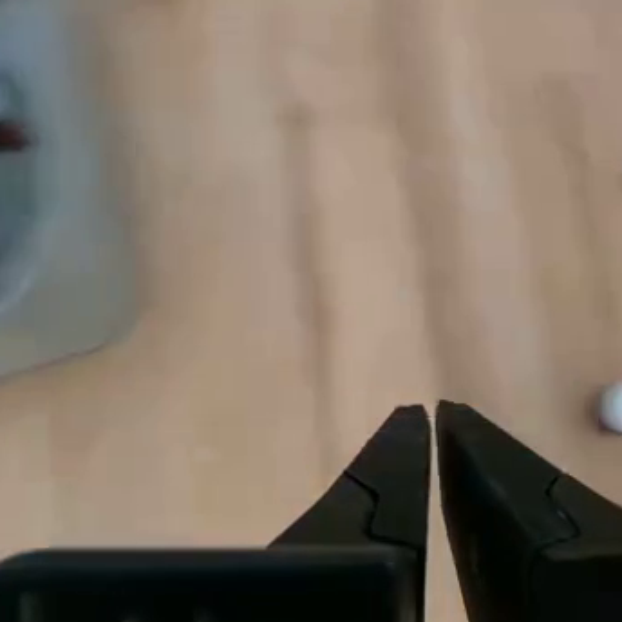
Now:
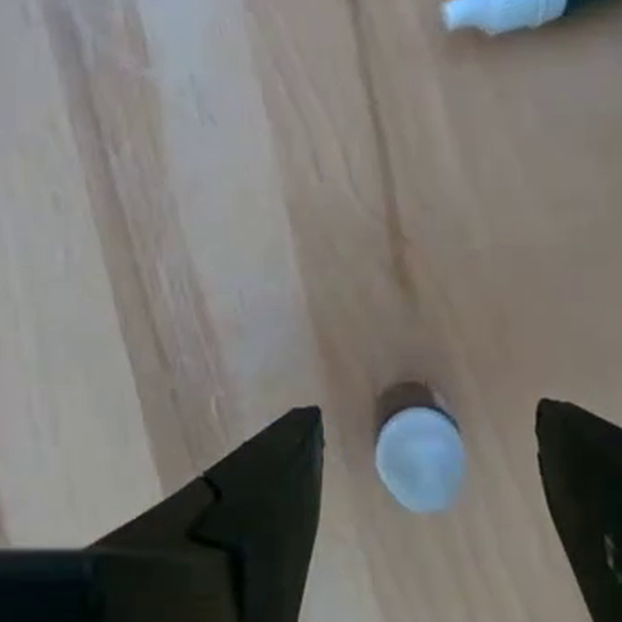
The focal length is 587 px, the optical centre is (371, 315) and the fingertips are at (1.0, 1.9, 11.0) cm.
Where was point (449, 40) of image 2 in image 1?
out of view
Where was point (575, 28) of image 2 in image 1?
out of view
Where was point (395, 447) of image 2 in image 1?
[619, 402]
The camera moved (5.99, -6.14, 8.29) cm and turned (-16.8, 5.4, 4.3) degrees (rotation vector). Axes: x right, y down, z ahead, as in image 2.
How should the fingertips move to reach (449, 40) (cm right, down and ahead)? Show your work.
Same point in image 1: out of view, so can't triangulate
Depth ≈ 13.7 cm
Right of the camera = (x − centre x) × depth ÷ focal length = (449 − 371) × 13.7 ÷ 587 = 1.8 cm
Down from the camera = (y − centre y) × depth ÷ focal length = (40 − 315) × 13.7 ÷ 587 = -6.4 cm
From the fingertips = (right, down, depth) − fingertips = (1.8, -6.4, 13.7) − (1.0, 1.9, 11.0) = (0.8, -8.3, 2.7) cm
Between the fingers? no
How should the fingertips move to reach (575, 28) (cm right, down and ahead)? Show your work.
Same point in image 1: out of view, so can't triangulate
Depth ≈ 13.7 cm
Right of the camera = (x − centre x) × depth ÷ focal length = (575 − 371) × 13.7 ÷ 587 = 4.8 cm
Down from the camera = (y − centre y) × depth ÷ focal length = (28 − 315) × 13.7 ÷ 587 = -6.7 cm
From the fingertips = (right, down, depth) − fingertips = (4.8, -6.7, 13.7) − (1.0, 1.9, 11.0) = (3.8, -8.6, 2.7) cm
Between the fingers? no
